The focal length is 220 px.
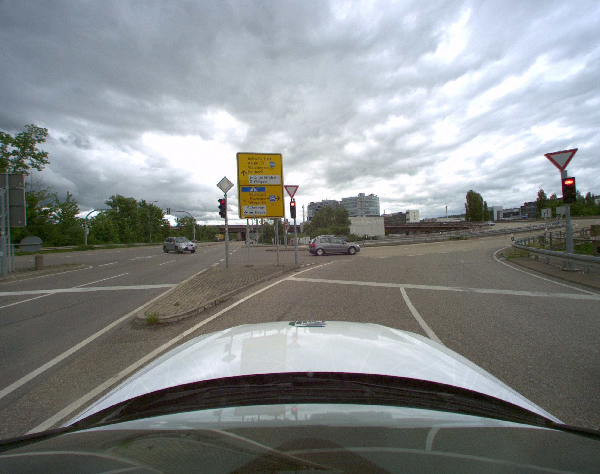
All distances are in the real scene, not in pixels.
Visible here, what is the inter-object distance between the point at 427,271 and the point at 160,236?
241ft

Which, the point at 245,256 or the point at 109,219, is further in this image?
the point at 109,219

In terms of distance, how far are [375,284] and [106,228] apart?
164ft

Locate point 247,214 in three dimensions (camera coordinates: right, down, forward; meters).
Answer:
(-2.78, -1.01, 10.98)

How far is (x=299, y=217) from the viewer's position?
12.7 metres

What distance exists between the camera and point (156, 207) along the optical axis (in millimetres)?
58716

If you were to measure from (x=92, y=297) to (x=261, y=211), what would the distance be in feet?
22.5

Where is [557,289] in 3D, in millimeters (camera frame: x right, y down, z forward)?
(6585, 1389, 5849)

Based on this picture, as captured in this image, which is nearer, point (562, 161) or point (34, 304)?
point (34, 304)

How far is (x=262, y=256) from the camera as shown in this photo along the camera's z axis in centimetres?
1829

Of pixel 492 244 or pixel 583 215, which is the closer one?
pixel 492 244

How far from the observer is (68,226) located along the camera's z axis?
106 ft

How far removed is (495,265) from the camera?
10103mm

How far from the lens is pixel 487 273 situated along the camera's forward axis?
8184mm

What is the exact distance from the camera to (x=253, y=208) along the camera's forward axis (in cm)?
1111

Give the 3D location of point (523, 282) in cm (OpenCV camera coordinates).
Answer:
(651, 138, 667)

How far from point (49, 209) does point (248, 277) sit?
37166 mm

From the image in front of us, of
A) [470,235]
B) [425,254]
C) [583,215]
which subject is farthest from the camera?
[583,215]

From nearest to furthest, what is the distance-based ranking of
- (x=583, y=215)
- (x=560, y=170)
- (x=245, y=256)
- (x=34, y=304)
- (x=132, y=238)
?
(x=34, y=304)
(x=560, y=170)
(x=245, y=256)
(x=132, y=238)
(x=583, y=215)

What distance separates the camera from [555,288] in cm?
598

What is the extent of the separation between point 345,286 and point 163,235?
7353cm

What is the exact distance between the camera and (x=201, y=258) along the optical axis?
17595mm

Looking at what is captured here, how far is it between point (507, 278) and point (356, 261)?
6834 millimetres
